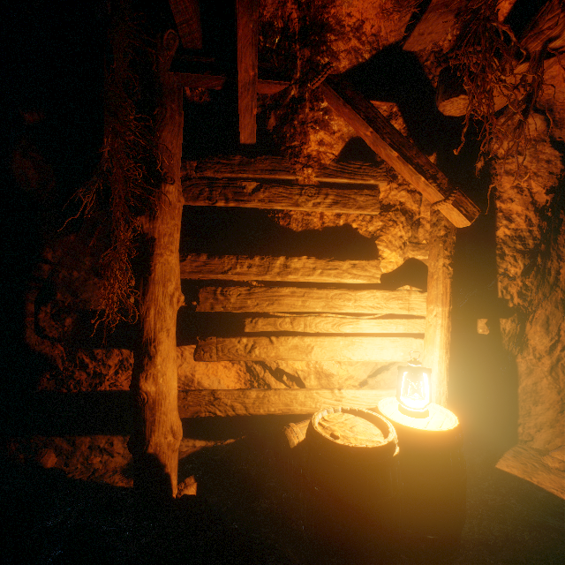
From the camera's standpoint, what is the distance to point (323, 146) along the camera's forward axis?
2721 millimetres

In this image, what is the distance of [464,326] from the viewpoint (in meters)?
2.97

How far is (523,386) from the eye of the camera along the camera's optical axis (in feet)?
12.1

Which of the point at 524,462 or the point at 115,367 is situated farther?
the point at 524,462

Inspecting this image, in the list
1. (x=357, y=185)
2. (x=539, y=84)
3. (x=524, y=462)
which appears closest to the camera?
(x=539, y=84)

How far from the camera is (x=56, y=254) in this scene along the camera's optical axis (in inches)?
115

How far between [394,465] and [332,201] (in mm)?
2233

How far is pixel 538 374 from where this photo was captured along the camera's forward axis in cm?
363

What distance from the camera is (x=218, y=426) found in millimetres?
3451

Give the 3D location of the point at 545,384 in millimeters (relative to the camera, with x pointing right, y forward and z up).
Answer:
(3359, 3613, -1304)

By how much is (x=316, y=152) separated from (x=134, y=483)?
3389mm

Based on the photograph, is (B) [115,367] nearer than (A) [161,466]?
No

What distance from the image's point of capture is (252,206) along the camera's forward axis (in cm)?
276

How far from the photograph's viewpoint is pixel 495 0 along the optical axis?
1905mm

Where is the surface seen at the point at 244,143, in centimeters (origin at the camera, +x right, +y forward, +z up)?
(-37, 276, 136)

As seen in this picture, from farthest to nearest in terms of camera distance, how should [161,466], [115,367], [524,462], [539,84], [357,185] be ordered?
[524,462]
[115,367]
[357,185]
[161,466]
[539,84]

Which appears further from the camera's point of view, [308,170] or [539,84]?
[308,170]

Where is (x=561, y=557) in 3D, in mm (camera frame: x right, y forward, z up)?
(2122, 2152, -2095)

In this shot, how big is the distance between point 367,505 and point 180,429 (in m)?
1.65

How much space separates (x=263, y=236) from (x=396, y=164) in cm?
143

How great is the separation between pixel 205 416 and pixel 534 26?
392 cm

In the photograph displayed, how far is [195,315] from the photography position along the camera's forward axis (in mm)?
3154

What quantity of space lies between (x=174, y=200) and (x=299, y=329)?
5.44 feet
